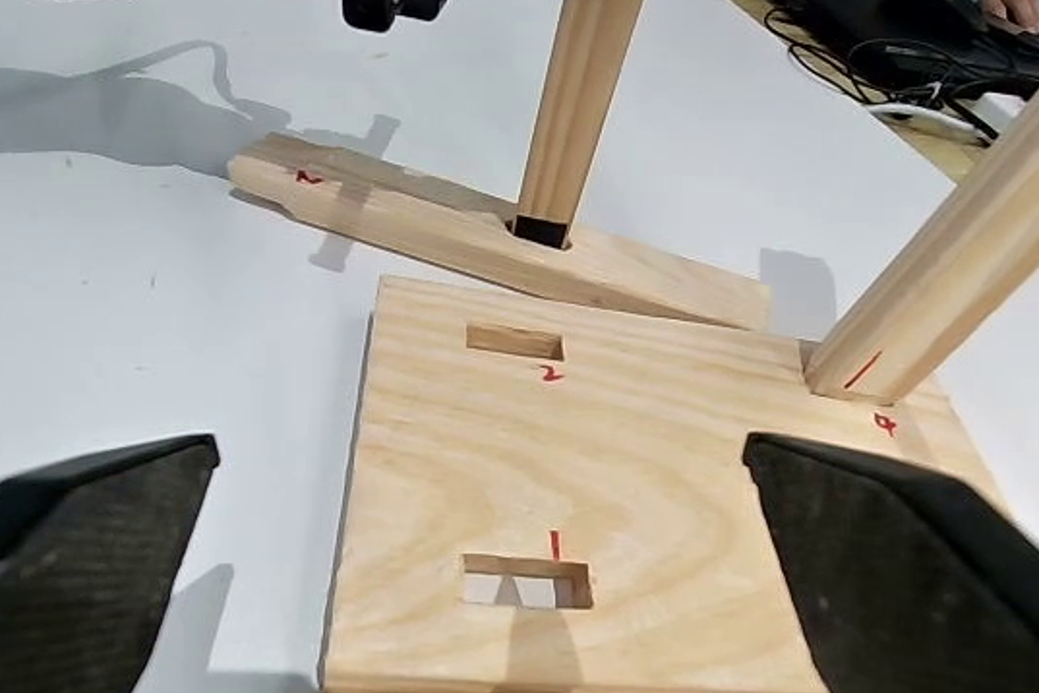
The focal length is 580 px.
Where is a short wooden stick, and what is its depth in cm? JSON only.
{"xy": [600, 14], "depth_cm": 19.7}
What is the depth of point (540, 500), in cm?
17.2
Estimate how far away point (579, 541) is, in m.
0.167
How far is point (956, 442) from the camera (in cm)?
22.0
